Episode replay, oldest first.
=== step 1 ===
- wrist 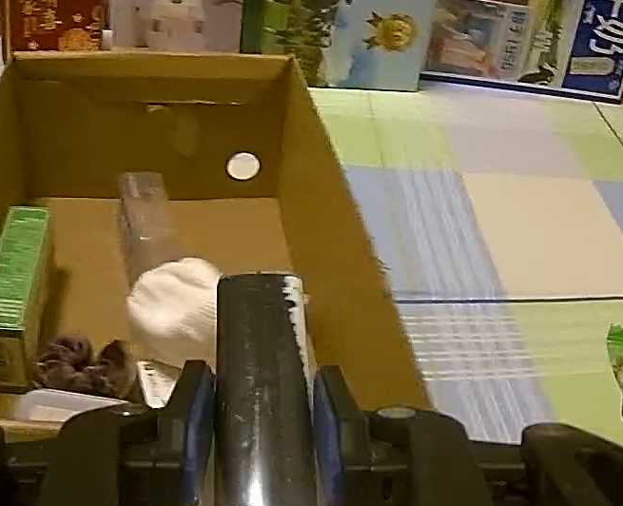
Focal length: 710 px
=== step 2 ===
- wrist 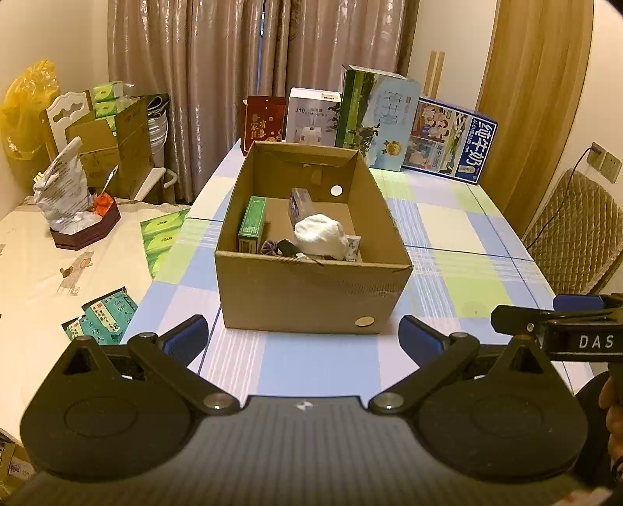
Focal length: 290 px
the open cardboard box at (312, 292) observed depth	31.9 centimetres
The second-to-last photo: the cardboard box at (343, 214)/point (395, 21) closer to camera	the cardboard box at (343, 214)
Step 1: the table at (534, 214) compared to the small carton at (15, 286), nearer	the small carton
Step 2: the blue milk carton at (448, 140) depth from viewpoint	75.3 centimetres
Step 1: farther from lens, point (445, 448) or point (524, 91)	point (524, 91)
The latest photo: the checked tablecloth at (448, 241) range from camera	57.5 centimetres
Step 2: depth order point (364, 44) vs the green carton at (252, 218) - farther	point (364, 44)
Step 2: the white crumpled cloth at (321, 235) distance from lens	41.7 centimetres
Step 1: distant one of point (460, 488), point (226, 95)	point (226, 95)
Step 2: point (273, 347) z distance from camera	35.4 centimetres
